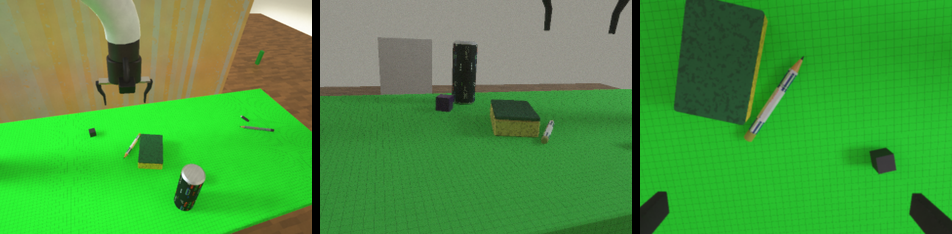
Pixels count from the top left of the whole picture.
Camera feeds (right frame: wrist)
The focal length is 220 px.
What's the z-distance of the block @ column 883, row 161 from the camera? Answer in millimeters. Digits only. 245
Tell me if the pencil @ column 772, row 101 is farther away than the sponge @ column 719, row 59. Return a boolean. true
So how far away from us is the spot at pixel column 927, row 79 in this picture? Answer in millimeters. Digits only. 247
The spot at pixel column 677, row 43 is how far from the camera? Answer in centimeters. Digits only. 22.8
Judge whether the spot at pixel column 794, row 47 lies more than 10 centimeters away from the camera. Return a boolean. true
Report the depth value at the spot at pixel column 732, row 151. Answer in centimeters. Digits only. 25.8
